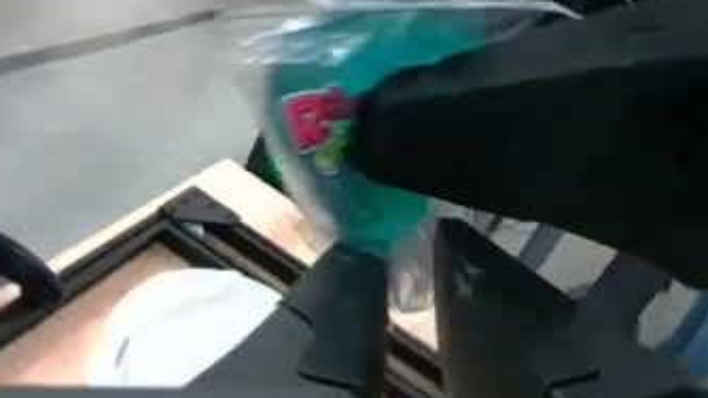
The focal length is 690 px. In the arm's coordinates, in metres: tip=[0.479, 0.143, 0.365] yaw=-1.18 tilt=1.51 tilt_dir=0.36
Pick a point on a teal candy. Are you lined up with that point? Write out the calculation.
Teal candy: at (414, 37)
Where the gripper would land if it went straight down: (417, 254)
Gap right in the picture ≈ -0.018 m
Gap up in the picture ≈ -0.009 m (measured parallel to the ground, though from here the point appears above the landing spot)
Picture right, in the arm's axes = (cos(yaw), sin(yaw)) = (cos(-1.18), sin(-1.18)) = (0.381, -0.925)
Picture up, in the arm's axes = (-sin(yaw), cos(yaw)) = (0.925, 0.381)
Move = gap right · picture right + gap up · picture up = -0.018 · (0.381, -0.925) + (-0.009) · (0.925, 0.381) = (-0.015, 0.013) m
Target = tip + move = (0.479, 0.143) + (-0.015, 0.013) = (0.464, 0.156) m
Length of the move = √((-0.015)² + 0.013²) = 0.01985 m
Lined up (within 0.02 m)? 0.01985 < 0.02, so yes
